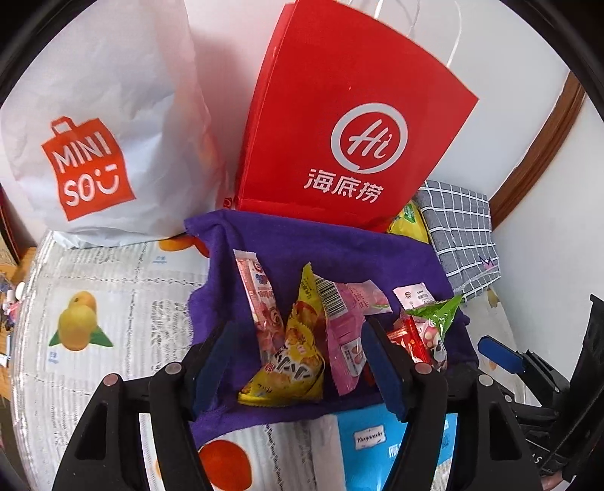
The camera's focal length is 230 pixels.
Of the spot at (396, 274) and the spot at (484, 265), the one farther from the camera is the spot at (484, 265).
Of the spot at (374, 218) and the spot at (356, 311), the one farther from the camera is the spot at (374, 218).
Of the spot at (279, 454) and the spot at (401, 401), the one farther from the camera is the spot at (279, 454).
The spot at (314, 70) lies at roughly 136 mm from the camera.
